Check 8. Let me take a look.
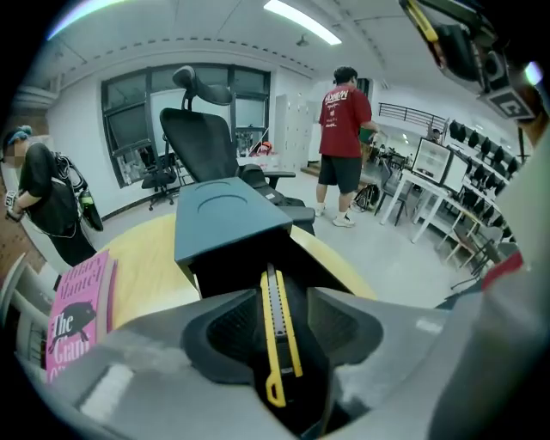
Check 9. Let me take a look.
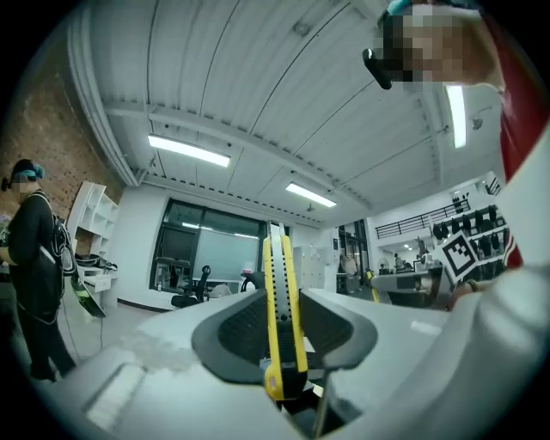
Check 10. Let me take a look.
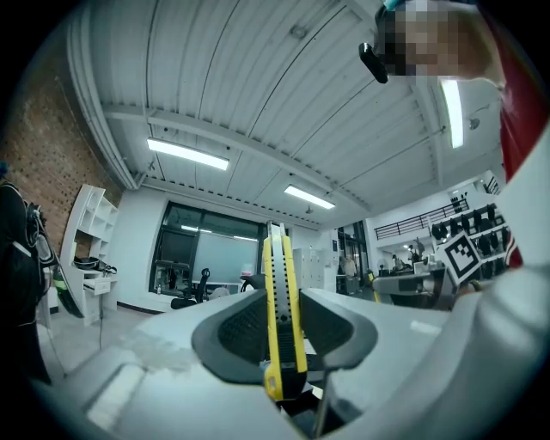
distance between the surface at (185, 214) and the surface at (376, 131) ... 4.12 m.
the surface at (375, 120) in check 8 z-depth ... 4.49 m.
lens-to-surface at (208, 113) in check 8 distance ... 1.97 m.
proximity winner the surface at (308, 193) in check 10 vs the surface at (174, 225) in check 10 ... The surface at (308, 193) in check 10.
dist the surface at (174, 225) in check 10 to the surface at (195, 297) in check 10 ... 1.78 m.
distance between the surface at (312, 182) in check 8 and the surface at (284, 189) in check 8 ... 0.76 m.
